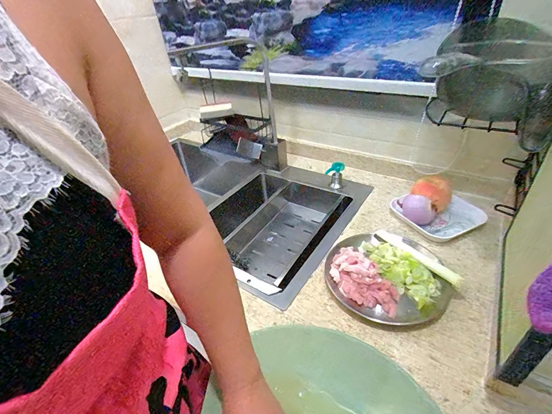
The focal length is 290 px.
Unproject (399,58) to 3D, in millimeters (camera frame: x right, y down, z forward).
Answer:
(251, -302, 587)

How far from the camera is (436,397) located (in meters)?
0.353

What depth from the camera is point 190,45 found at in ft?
3.122

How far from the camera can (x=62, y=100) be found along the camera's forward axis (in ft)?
0.545

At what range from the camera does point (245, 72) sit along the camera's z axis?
86.2 cm

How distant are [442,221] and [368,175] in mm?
240

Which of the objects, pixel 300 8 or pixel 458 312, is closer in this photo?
pixel 458 312

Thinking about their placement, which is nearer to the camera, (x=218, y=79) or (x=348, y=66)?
(x=348, y=66)

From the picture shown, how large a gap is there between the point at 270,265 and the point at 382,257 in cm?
23.6

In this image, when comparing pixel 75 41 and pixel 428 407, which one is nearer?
pixel 75 41

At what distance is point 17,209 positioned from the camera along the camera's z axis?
14.4 centimetres

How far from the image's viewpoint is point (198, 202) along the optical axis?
326mm

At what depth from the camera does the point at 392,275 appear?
1.593ft

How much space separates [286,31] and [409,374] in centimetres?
78.7

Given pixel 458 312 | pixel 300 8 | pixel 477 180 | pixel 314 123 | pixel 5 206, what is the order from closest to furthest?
pixel 5 206, pixel 458 312, pixel 477 180, pixel 300 8, pixel 314 123

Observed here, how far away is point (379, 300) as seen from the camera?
17.95 inches

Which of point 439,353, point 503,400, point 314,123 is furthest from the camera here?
point 314,123

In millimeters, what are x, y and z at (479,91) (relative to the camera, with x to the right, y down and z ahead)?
(353, -201, 502)

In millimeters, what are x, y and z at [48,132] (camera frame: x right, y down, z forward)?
(-119, -39, 151)

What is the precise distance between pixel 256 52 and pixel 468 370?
2.746 ft

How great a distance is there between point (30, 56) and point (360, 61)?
0.655 meters

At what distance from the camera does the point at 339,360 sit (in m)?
0.402

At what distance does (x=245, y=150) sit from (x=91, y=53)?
0.651 meters
